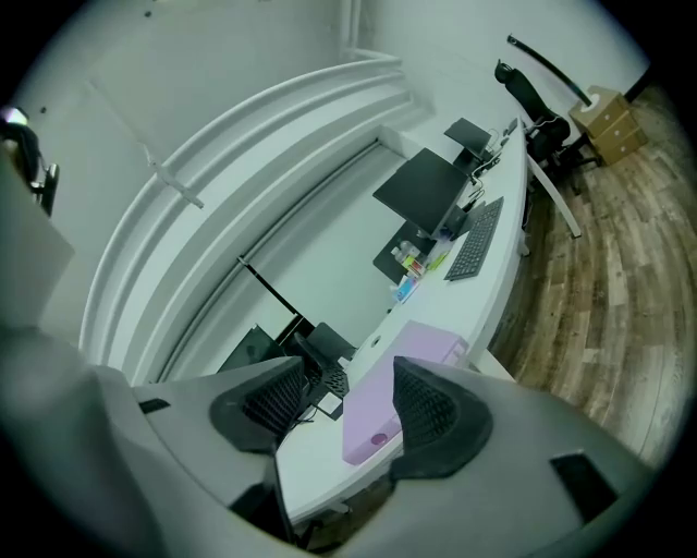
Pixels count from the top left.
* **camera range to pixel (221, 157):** 26.8 in
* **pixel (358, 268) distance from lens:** 45.9 in
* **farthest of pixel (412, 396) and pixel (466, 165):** pixel (466, 165)
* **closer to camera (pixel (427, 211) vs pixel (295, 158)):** pixel (427, 211)
